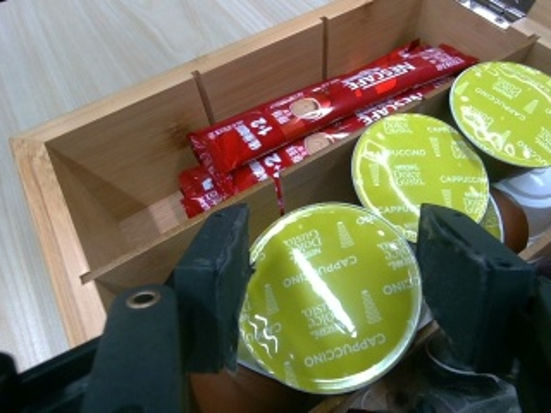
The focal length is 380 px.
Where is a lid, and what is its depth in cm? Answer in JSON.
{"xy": [329, 314], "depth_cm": 8.3}
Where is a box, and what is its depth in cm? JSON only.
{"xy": [102, 159], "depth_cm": 17.0}
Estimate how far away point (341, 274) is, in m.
0.086
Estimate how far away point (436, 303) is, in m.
0.083
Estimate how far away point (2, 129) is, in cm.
25.8
